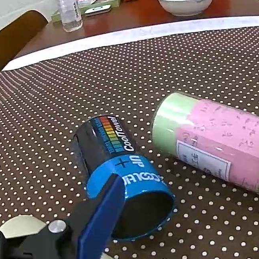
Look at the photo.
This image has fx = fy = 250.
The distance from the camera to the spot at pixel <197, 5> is 59.4 cm.
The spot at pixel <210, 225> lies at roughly 20.2 cm from the camera.
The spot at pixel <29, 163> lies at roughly 32.1 cm from the camera.
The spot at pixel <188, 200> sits 22.8 cm from the camera.
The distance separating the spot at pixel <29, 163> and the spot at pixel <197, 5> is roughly 57.1 cm.
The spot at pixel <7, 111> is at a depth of 44.3 cm.
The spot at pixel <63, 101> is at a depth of 41.9 cm.
